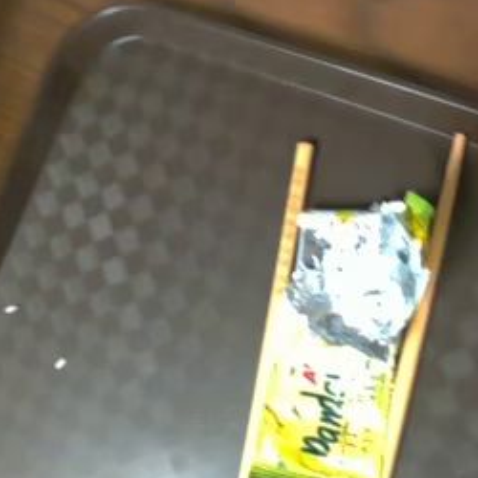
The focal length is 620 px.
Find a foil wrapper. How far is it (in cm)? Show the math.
Location: (360, 278)
Endpoints: (347, 345), (369, 211)
Size in pixels = √((369 - 347)² + (345 - 211)²) = 136 px
Actual size ≈ 6.0 cm
Distance = focal length × actual size / size in pixels = 620 × 6.0 / 136 = 27.4 cm
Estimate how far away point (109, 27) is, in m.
0.340
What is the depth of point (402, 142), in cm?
28.8
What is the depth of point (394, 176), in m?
0.287
